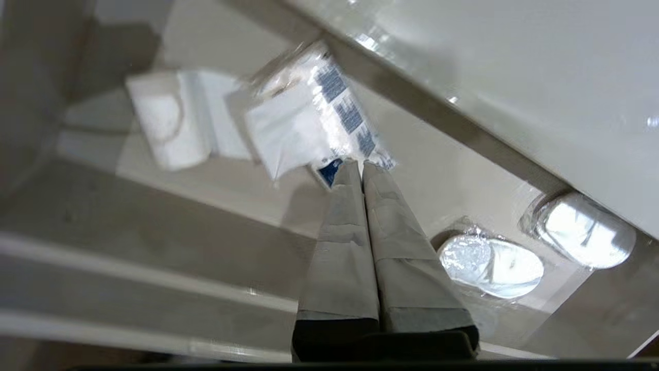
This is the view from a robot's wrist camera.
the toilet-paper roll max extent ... 11.1cm
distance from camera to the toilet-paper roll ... 36.9cm
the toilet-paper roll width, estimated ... 6.1cm
